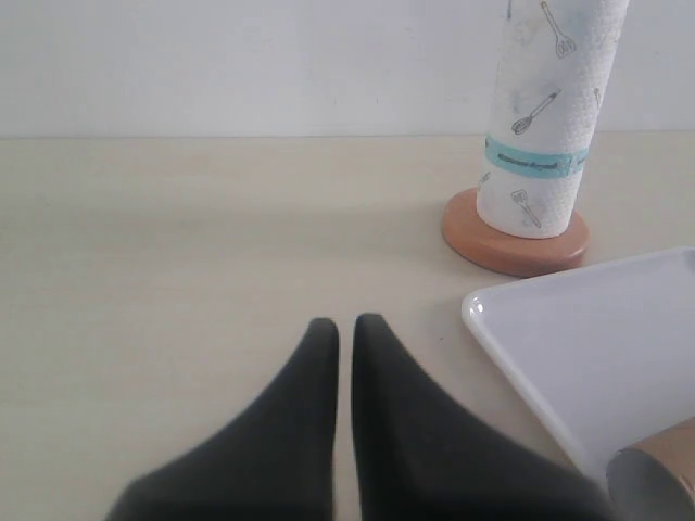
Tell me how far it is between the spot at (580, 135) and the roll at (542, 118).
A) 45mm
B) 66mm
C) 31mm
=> C)
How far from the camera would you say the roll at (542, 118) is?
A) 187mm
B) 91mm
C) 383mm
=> C)
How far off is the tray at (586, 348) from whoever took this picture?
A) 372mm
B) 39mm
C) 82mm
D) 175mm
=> A)
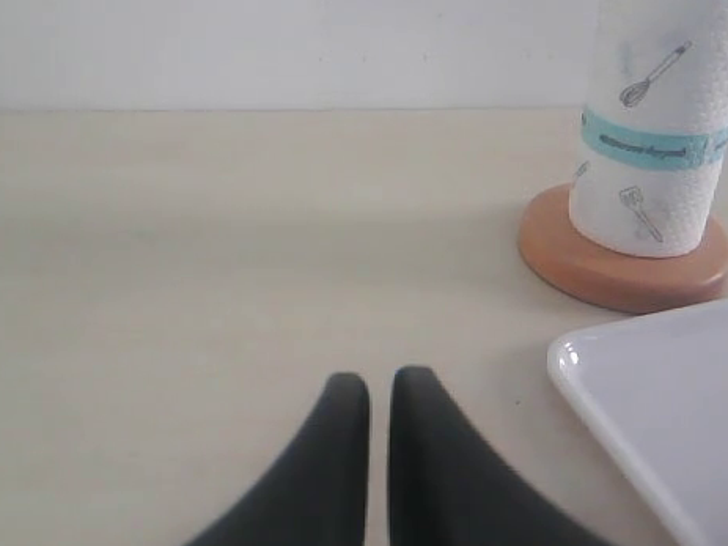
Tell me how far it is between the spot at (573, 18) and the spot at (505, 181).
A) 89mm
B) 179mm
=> B)
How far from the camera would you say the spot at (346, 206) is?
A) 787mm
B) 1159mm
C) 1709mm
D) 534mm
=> D)
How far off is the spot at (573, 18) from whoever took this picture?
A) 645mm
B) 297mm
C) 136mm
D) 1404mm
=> A)
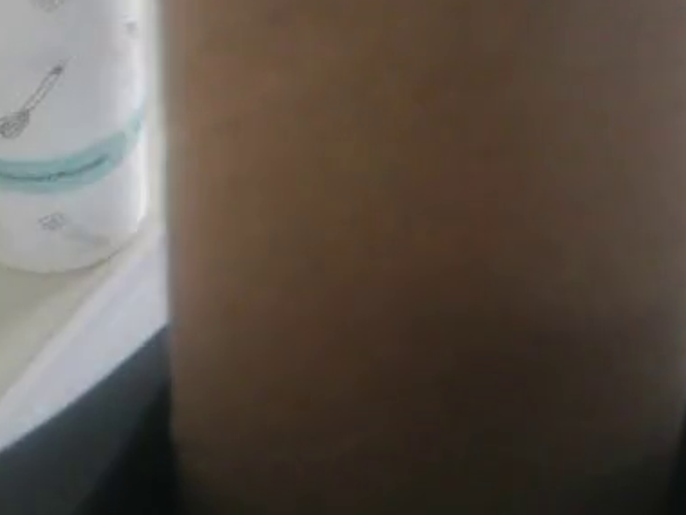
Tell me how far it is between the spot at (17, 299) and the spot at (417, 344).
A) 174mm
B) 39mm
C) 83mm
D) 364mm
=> D)
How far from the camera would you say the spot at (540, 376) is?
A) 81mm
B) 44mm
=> A)
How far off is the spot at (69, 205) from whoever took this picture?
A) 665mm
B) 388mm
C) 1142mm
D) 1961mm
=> B)
